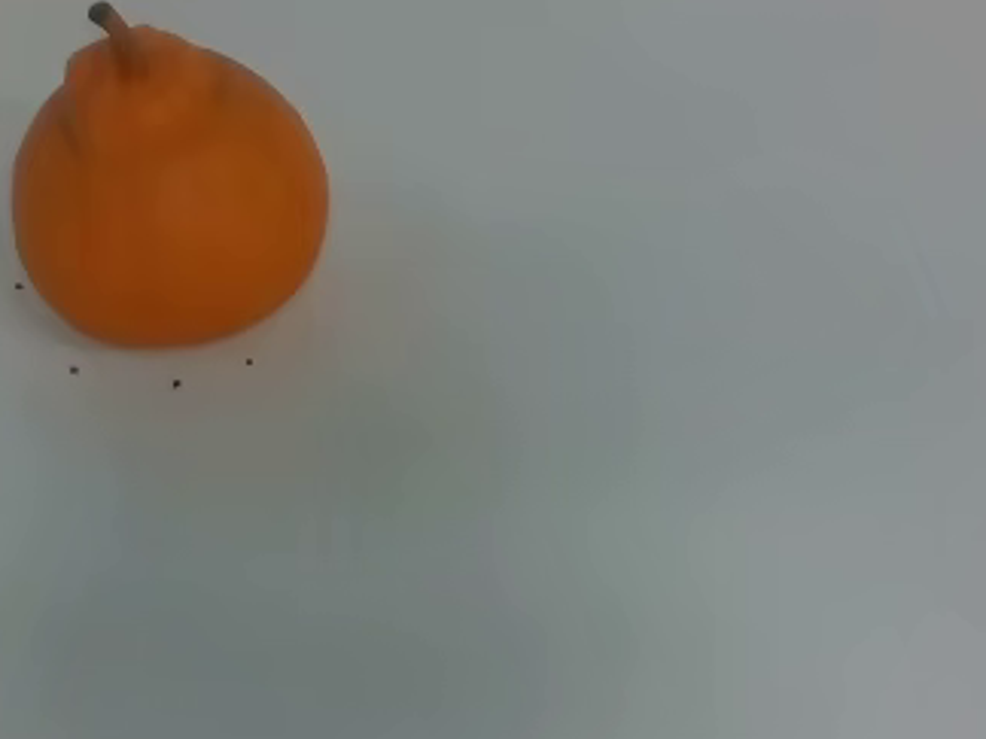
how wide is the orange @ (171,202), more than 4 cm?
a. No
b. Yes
b
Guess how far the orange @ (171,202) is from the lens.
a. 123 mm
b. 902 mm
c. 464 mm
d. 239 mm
c
